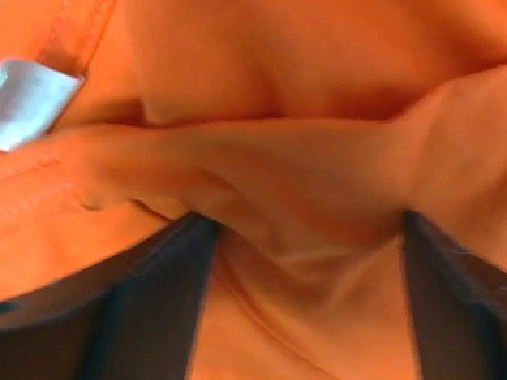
As seen in the picture, which way should the gripper move horizontally to make room between itself and the white label at x=25, y=95? Right
I need the orange cloth at x=326, y=38 at the white label at x=25, y=95. Do I move it left or right in the picture? Left
